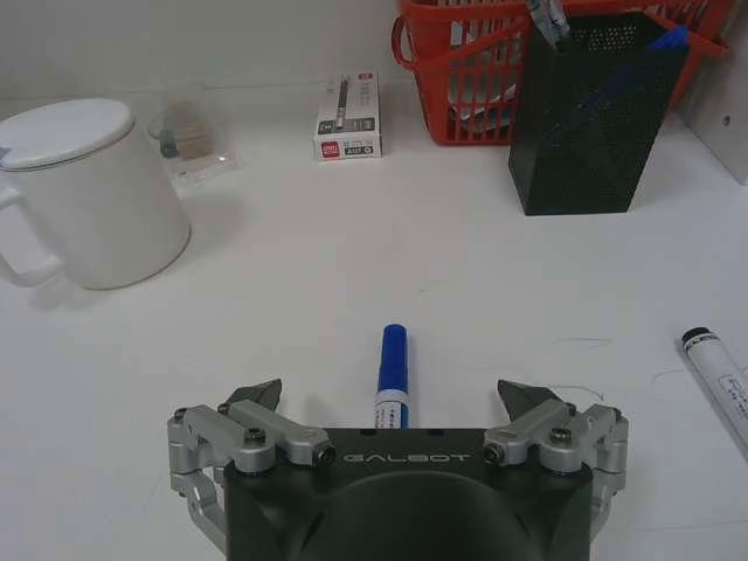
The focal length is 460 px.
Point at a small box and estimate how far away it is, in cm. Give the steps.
Location: (348, 117)
Opposite edges: (317, 118), (378, 115)
Span in the image = √((378 − 317)² + (118 − 115)²) = 61 px
Real span ≈ 5.6 cm
Depth = focal length × real span ÷ span in the image = 460 × 5.6 ÷ 61 = 42.2 cm
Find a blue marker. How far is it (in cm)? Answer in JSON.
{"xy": [394, 366], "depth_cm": 22.4}
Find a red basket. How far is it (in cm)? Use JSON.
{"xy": [468, 53], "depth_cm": 32.2}
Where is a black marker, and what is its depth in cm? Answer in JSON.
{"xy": [719, 376], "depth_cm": 21.1}
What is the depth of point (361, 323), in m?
0.267
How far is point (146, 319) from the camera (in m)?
0.282
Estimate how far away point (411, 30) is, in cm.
33.6
